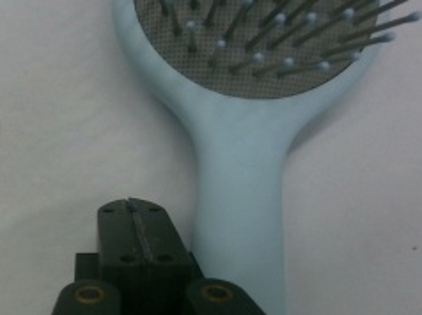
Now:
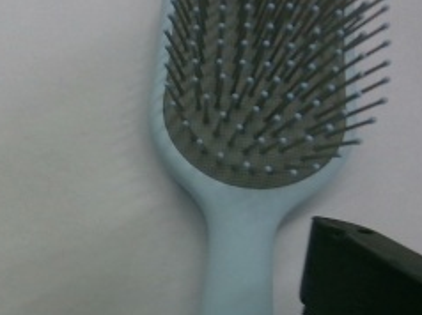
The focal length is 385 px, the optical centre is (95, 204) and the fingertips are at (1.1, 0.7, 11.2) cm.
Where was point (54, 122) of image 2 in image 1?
out of view
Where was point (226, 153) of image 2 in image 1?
[222, 50]
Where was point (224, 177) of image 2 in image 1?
[220, 86]
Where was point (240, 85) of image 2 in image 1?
out of view
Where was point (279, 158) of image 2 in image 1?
[293, 54]
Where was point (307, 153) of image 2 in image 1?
[331, 46]
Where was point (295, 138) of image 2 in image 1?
[314, 26]
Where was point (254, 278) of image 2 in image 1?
[259, 217]
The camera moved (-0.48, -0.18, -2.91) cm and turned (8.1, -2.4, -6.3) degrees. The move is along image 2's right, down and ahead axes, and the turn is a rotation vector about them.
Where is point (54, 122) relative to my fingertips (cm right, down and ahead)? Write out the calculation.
Same point in image 1: out of view, so can't triangulate
Estimated depth: about 15.8 cm
Right of the camera = (x - centre x) * depth / focal length = (54 - 95) * 15.8 / 385 = -1.7 cm
Down from the camera = (y - centre y) * depth / focal length = (122 - 204) * 15.8 / 385 = -3.4 cm
From the fingertips = (right, down, depth) - fingertips = (-1.7, -3.4, 15.8) - (1.1, 0.7, 11.2) = (-2.8, -4.1, 4.6) cm
Would closing now pinch that exact spot? no
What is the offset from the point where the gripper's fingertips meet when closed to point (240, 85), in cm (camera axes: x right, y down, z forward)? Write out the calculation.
Same point in image 1: out of view, so can't triangulate
Estimated depth: about 11.2 cm
Right of the camera = (x - centre x) * depth / focal length = (240 - 95) * 11.2 / 385 = 4.2 cm
Down from the camera = (y - centre y) * depth / focal length = (85 - 204) * 11.2 / 385 = -3.5 cm
From the fingertips = (right, down, depth) - fingertips = (4.2, -3.5, 11.2) - (1.1, 0.7, 11.2) = (3.1, -4.2, 0.0) cm
Would closing now pinch that exact spot? no
